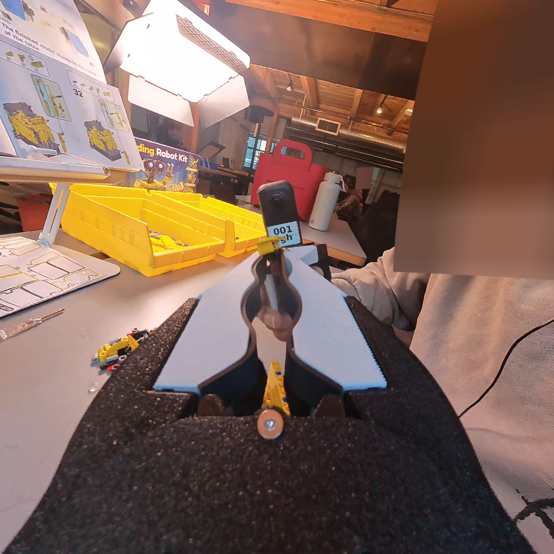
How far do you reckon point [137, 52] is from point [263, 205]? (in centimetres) 55.5 cm
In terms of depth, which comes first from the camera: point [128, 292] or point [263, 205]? point [263, 205]
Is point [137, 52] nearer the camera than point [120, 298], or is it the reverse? point [120, 298]
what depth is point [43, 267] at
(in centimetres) 34.5 cm
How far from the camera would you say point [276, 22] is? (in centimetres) 336.5 cm
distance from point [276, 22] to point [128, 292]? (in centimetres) 477.4 cm
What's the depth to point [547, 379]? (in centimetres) 18.2 cm
